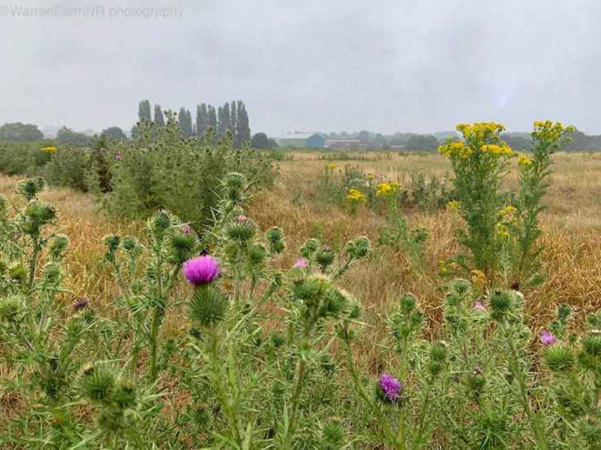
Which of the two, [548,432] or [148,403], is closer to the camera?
[148,403]

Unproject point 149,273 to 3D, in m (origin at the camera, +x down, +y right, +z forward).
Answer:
(0.20, -0.63, 1.70)

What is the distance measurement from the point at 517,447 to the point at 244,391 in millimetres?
1389

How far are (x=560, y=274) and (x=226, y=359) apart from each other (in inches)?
158

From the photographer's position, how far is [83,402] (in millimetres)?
1094

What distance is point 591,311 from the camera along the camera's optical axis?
3.57 meters

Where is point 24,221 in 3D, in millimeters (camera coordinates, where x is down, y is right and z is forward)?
(-14, -1100, 1637)

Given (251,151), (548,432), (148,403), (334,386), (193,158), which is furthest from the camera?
(251,151)

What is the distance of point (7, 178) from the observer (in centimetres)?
1067

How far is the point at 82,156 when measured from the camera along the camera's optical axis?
9.69 meters

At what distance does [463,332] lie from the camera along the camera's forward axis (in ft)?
6.17

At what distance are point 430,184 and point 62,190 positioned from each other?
7976 millimetres

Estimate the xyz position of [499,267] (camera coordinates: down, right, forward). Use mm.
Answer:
(407, 1927, 3937)

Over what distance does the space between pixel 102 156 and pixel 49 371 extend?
938 cm

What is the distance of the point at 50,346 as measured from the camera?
1.80 m

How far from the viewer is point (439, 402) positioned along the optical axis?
1.65m

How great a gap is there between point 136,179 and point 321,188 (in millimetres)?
4330

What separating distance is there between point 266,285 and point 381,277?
1.26 metres

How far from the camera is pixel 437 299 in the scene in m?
3.79

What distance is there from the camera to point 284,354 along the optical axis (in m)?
1.53

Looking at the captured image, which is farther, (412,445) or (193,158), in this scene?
(193,158)

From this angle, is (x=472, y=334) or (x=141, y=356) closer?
(x=472, y=334)

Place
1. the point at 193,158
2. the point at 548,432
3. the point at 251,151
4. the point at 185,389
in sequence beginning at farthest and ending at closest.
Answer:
1. the point at 251,151
2. the point at 193,158
3. the point at 185,389
4. the point at 548,432
